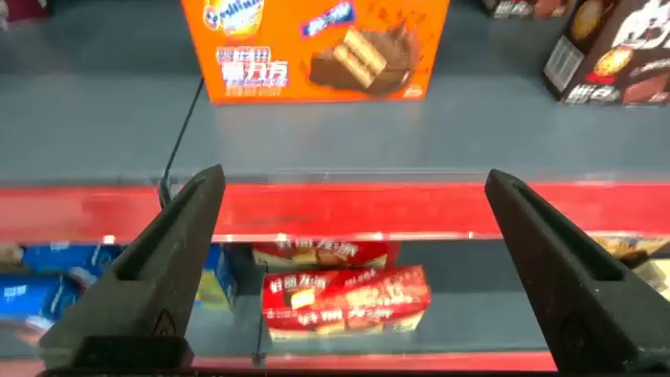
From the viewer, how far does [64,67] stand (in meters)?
0.31

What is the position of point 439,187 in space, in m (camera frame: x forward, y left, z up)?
(0.222, -0.069, 0.000)

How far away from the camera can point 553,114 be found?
271 mm

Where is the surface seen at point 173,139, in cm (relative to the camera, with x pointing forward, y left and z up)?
(24.9, 11.6, 3.5)

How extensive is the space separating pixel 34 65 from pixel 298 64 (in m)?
0.26

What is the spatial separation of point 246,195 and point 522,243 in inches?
6.61

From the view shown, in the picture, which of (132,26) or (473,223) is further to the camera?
(132,26)

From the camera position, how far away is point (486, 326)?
56.1 centimetres

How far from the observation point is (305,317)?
1.579 feet

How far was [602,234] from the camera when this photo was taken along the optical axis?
244mm

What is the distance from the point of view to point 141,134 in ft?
0.83

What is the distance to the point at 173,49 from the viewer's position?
0.34 metres

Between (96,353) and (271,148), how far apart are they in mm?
192

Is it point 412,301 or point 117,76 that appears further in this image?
point 412,301

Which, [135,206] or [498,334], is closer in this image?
[135,206]

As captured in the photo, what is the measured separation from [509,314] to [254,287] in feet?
1.42

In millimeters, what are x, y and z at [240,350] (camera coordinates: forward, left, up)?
(527, 143, -251)

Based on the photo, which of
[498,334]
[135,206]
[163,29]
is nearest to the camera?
[135,206]

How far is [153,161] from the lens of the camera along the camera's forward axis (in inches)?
9.17

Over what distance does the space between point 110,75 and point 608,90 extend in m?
0.42

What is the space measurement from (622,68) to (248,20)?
0.909ft

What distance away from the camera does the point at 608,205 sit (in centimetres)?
23.3

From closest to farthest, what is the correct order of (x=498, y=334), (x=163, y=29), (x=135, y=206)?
1. (x=135, y=206)
2. (x=163, y=29)
3. (x=498, y=334)
